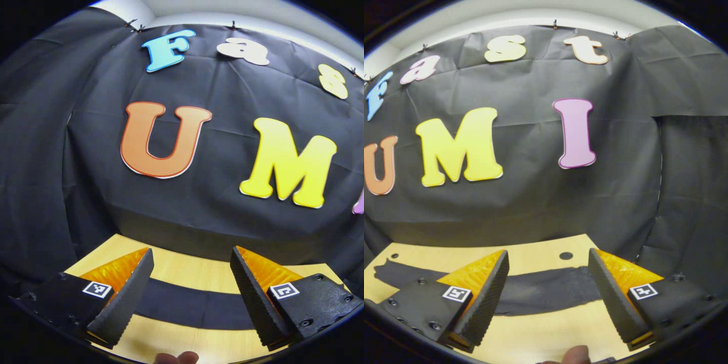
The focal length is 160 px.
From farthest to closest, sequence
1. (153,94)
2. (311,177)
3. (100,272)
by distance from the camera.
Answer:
1. (153,94)
2. (311,177)
3. (100,272)

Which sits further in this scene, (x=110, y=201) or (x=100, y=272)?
(x=110, y=201)

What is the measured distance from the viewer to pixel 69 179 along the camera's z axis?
0.580 meters

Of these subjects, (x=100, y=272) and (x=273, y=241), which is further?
(x=273, y=241)

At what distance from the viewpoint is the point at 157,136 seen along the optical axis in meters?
0.523

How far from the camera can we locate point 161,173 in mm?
528

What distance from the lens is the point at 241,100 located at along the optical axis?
45.0cm

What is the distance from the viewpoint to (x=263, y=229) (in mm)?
485

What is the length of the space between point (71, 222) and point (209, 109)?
0.796 m

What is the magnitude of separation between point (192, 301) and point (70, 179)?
2.253 feet

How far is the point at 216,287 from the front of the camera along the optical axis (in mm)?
430

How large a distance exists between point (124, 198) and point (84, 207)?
9.88 inches

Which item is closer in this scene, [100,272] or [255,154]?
[100,272]

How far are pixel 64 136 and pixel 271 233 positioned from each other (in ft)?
3.024

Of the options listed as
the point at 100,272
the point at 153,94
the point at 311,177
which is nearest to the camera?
the point at 100,272

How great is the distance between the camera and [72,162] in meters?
0.569

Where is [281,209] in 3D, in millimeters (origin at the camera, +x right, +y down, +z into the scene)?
(337, 106, 467)

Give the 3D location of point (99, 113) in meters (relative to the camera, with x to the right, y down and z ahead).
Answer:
(-0.334, -0.304, 0.524)

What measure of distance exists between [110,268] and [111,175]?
1.695 ft

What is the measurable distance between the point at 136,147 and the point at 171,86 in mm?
292

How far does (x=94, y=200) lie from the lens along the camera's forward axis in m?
0.610

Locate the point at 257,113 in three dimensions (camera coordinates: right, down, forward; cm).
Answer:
(23.7, -25.6, 44.0)

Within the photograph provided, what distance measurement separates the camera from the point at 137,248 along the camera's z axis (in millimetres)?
616
